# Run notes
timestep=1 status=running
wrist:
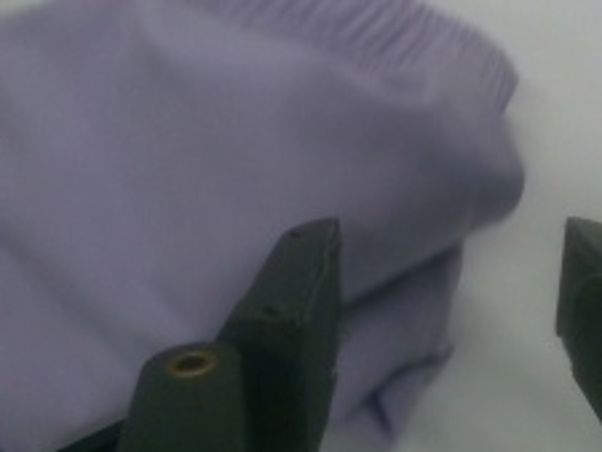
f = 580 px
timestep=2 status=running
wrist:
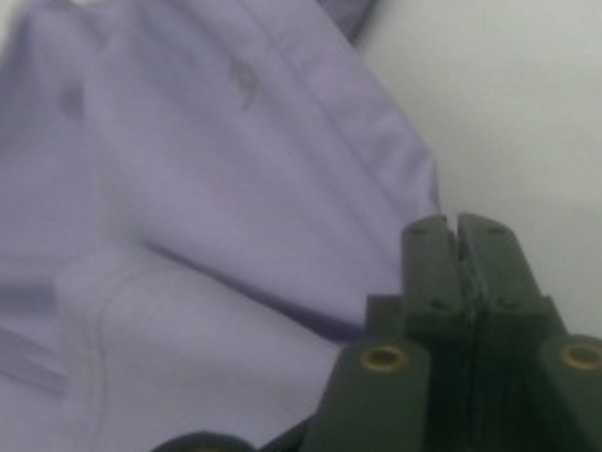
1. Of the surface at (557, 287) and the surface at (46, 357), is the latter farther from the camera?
yes
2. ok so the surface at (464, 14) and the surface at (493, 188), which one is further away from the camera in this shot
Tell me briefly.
The surface at (464, 14) is the farther one.
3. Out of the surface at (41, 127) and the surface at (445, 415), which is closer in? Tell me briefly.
It looks like the surface at (445, 415) is nearer.
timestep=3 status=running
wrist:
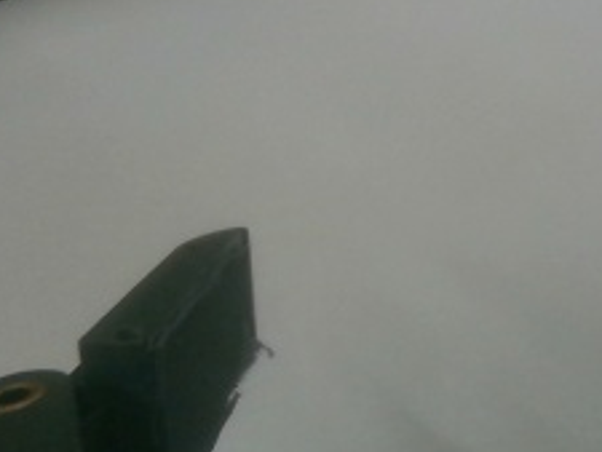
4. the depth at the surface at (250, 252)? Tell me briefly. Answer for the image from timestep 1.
The depth is 16.7 centimetres.
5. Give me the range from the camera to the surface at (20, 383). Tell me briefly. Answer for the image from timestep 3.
Its depth is about 7.0 centimetres.
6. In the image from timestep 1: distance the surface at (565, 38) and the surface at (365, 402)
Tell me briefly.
roughly 16.8 centimetres
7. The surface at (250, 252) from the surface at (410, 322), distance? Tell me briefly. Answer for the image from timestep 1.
They're about 5.0 centimetres apart.
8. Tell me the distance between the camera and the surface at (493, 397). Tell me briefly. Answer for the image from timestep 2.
Maybe 7.7 centimetres.
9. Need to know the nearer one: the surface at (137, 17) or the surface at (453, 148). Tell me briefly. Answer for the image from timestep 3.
That would be the surface at (453, 148).
